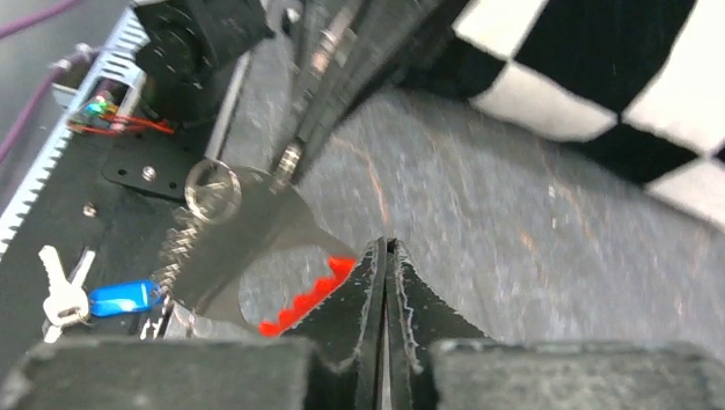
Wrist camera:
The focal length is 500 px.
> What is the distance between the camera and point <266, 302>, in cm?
41.1 cm
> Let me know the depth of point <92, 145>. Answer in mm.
424 mm
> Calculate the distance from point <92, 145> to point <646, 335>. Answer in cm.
58.1 cm
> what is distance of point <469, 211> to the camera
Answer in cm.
54.0 cm
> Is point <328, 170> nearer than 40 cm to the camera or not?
no
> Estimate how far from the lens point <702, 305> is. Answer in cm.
59.2 cm
